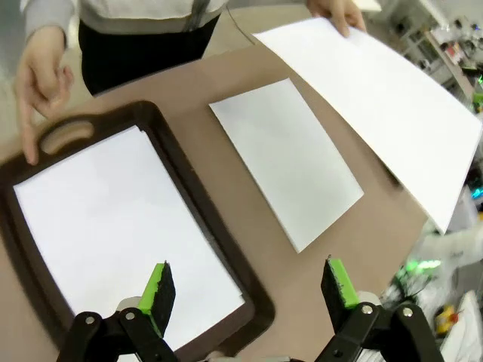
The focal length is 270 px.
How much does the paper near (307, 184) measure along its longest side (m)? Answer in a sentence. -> In the real world, the longest dimension of the paper near (307, 184) is about 0.293 metres.
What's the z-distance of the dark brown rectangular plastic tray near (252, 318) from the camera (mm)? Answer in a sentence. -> The depth of the dark brown rectangular plastic tray near (252, 318) is 366 millimetres.
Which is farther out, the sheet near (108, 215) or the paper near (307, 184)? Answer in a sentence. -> Of the sheet near (108, 215) and the paper near (307, 184), the camera is farther from the paper.
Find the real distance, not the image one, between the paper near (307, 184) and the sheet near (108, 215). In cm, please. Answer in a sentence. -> Between the paper near (307, 184) and the sheet near (108, 215), the distance is 33.8 centimetres.
